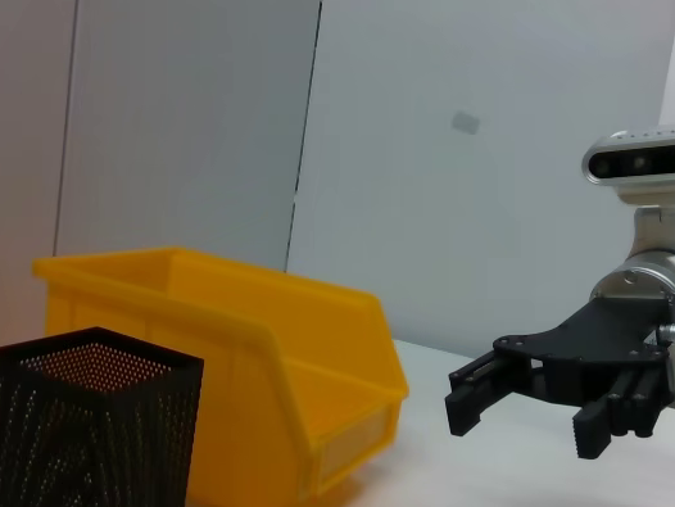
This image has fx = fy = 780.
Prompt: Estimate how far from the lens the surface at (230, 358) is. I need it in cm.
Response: 44.3

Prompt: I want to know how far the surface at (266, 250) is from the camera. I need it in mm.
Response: 939

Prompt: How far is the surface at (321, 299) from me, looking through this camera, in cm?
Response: 55.8

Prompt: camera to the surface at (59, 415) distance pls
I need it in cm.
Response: 33.6

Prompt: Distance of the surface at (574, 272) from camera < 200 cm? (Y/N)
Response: Y

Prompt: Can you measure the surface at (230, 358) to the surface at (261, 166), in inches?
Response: 18.7

